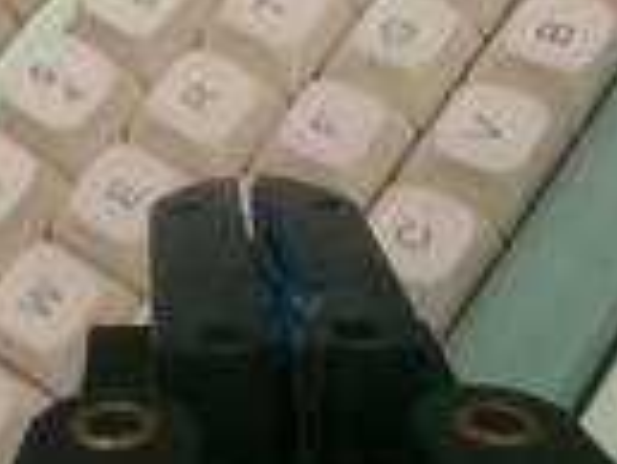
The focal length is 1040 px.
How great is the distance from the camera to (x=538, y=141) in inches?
5.67

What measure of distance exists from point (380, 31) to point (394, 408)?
0.08m

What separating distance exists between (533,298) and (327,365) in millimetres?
58

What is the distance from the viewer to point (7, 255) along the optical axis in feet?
0.47

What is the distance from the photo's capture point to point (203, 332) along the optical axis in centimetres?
8.5

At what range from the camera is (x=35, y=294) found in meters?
0.14

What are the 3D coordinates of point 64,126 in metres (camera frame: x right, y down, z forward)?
(-0.035, -0.015, 0.149)

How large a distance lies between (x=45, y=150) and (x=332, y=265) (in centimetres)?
6.9

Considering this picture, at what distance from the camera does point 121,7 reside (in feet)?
0.52

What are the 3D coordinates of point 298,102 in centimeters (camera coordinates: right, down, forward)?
(-0.2, -1.8, 15.1)

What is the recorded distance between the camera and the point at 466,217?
13.8cm

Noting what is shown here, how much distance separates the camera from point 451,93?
0.514ft

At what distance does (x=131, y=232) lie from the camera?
142 millimetres

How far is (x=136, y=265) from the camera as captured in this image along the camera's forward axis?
141mm

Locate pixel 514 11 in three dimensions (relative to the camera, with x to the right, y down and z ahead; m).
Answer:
(0.029, -0.032, 0.159)
